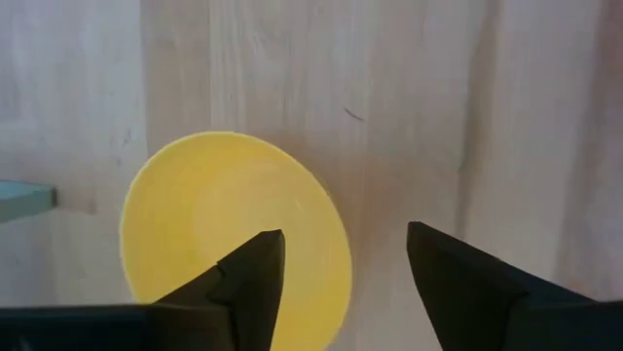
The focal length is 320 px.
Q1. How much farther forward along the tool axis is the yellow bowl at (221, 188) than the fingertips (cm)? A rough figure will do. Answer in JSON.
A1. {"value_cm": 8}

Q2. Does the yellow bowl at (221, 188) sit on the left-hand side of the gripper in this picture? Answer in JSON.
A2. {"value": true}

